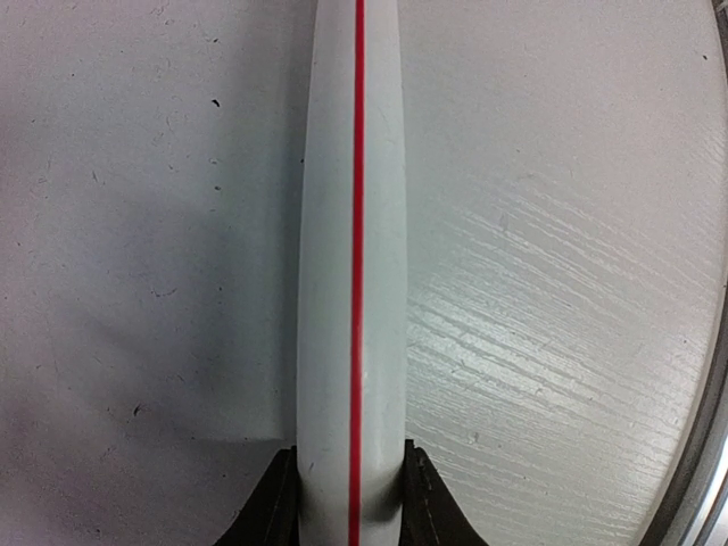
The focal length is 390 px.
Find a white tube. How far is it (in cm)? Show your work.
Location: (327, 313)
Edge pixels: (300, 272), (405, 273)
Size in the image = √((405 - 300)² + (273 - 272)²) = 105 px
Actual size ≈ 2.3 cm
Depth = focal length · actual size / size in the image = 390 · 2.3 / 105 = 8.5 cm
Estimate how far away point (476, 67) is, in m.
0.11
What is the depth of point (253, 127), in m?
0.11
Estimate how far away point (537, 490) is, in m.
0.10
